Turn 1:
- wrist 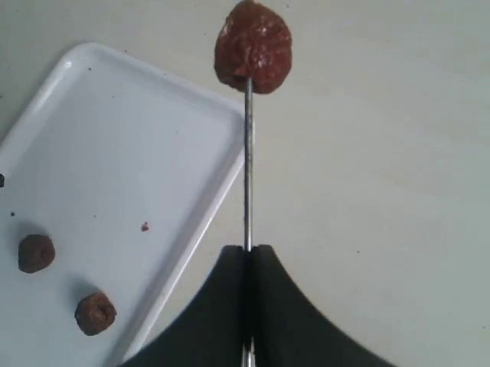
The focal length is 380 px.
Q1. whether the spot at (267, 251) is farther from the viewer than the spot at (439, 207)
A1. no

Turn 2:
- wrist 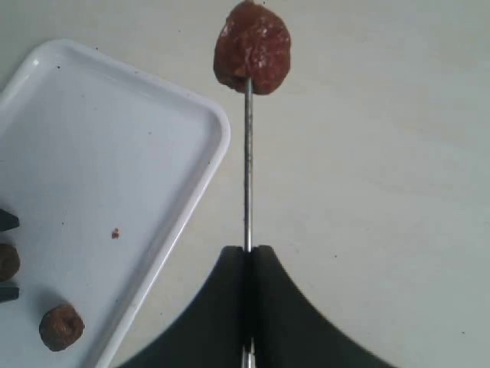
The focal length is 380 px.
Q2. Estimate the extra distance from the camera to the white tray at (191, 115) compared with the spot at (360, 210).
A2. 4.0 centimeters

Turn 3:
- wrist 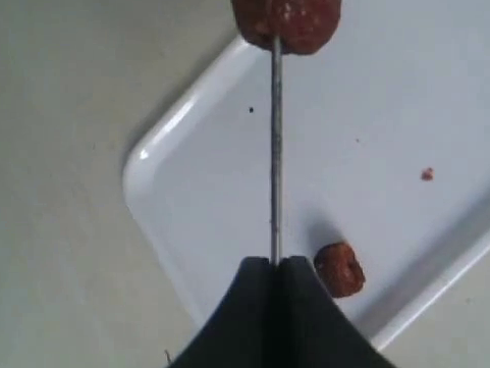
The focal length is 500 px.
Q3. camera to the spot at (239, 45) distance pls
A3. 31.8 centimeters

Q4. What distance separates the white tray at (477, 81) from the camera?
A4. 24.6 centimeters

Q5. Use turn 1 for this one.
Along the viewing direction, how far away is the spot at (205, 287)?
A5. 9.0 centimeters

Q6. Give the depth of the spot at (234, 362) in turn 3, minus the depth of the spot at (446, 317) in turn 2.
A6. -13.7 centimeters

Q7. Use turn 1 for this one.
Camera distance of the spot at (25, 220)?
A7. 29.7 centimeters

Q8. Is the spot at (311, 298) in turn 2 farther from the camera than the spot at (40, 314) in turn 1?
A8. no

